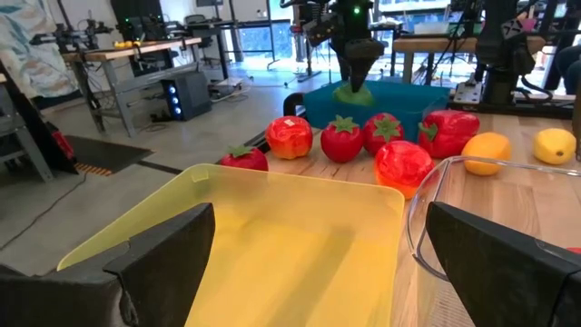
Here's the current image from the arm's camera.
Input: What depth does the camera see the surface at (28, 229) at?
Output: 1.80 m
Input: How far back from the lens is the surface at (479, 207)?
Output: 0.35 m
Input: What depth does the camera see the surface at (6, 197) at?
Output: 2.16 m
Input: what depth is the surface at (175, 173) at
Output: 2.28 m
Input: Is the surface at (30, 116) at less than 0.92 m from the camera? (Y/N)
Output: N
Input: What's the camera's distance to the surface at (168, 153)?
Output: 2.64 m
Input: How far away does the surface at (157, 22) sit from the point where this was shot?
Output: 3.29 m
Input: How far does the surface at (30, 116) sit from the surface at (157, 22)?
Output: 1.70 m
